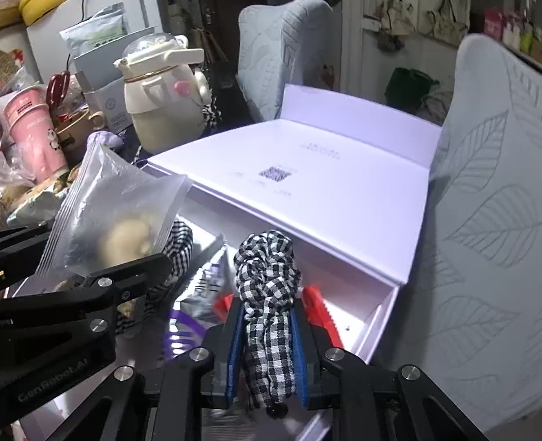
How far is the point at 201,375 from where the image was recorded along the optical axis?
67mm

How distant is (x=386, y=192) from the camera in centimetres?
18.9

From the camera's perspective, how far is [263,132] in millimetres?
287

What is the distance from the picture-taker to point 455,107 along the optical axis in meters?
0.25

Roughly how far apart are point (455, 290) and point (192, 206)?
331 mm

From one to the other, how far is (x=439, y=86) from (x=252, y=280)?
1911 mm

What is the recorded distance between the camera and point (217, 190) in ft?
0.55

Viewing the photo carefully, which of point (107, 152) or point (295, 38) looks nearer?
point (107, 152)

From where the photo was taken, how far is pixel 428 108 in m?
1.34

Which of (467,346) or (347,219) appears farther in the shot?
(467,346)

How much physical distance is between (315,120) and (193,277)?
272 mm

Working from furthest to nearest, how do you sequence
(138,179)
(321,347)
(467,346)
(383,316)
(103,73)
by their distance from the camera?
1. (103,73)
2. (467,346)
3. (138,179)
4. (383,316)
5. (321,347)

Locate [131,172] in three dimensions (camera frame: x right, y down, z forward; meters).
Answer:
(-0.081, -0.029, 0.129)

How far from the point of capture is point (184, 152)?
22.1cm

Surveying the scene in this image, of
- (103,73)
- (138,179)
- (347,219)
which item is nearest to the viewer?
(138,179)

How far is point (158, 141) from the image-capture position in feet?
0.96

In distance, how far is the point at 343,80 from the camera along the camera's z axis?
5.265ft

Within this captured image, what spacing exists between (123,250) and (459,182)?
1.205ft

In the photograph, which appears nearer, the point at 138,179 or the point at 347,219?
the point at 138,179

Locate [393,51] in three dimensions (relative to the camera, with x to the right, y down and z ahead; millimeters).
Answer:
(891, -1254, 1376)

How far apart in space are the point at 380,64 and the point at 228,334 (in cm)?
201.5

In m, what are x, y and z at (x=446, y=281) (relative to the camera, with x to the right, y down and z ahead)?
(0.238, 0.078, 0.272)

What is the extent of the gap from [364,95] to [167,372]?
81.20 inches
